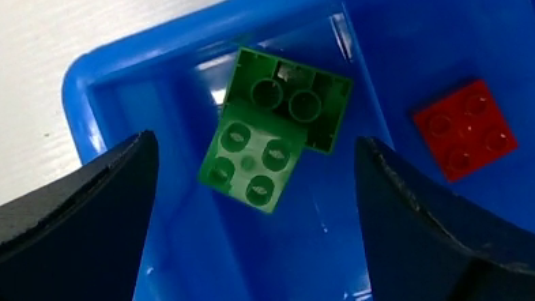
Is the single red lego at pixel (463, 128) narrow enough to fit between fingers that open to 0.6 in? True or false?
false

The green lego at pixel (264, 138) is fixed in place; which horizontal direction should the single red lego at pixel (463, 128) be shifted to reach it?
left

